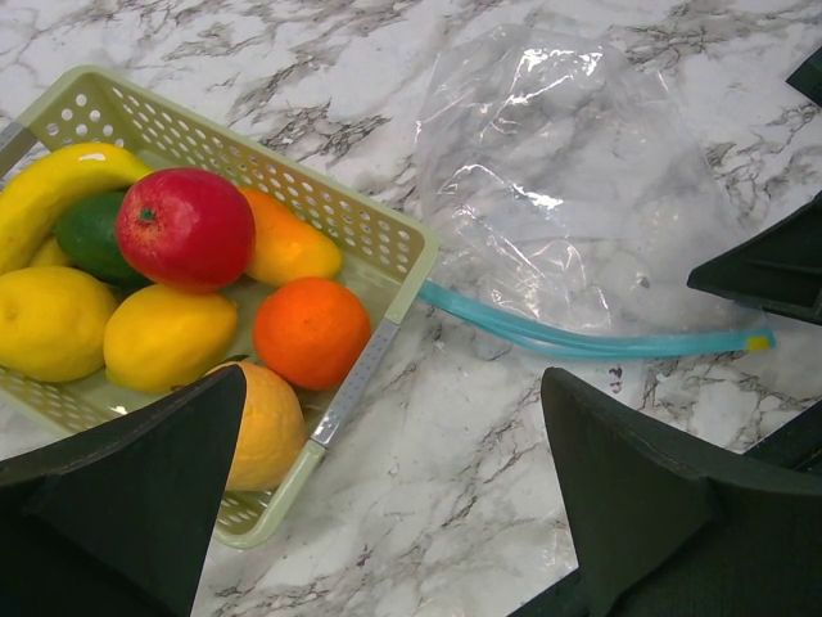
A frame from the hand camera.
Suppose the picture is rotated 180 degrees. Which side of the gripper would the red apple then be on, right or left?
=> right
If a hand at the photo's centre retreats from the red apple, does it go left or right?
=> right
